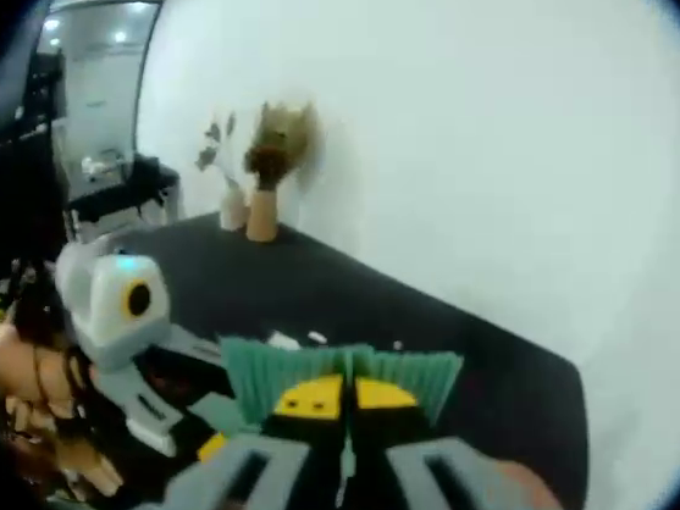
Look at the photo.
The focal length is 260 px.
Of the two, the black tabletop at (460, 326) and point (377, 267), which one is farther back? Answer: Point (377, 267).
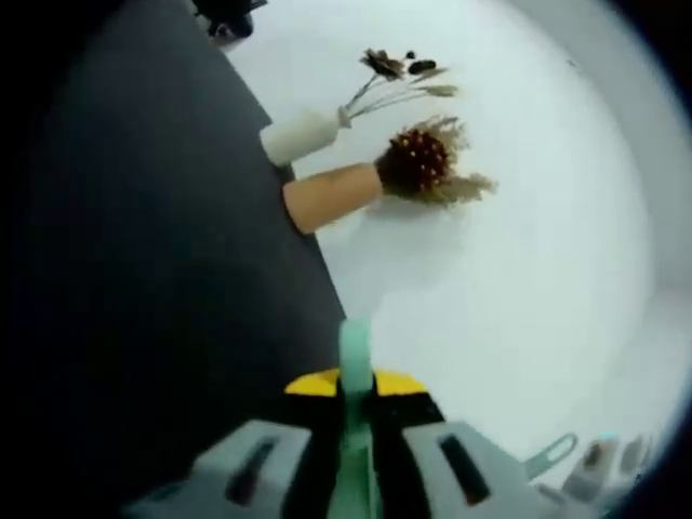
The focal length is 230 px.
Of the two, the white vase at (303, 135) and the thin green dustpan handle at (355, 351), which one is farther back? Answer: The white vase.
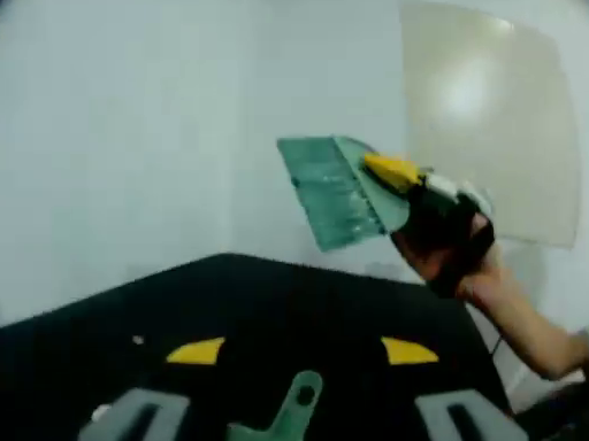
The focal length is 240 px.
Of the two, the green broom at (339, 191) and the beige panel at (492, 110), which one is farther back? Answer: The beige panel.
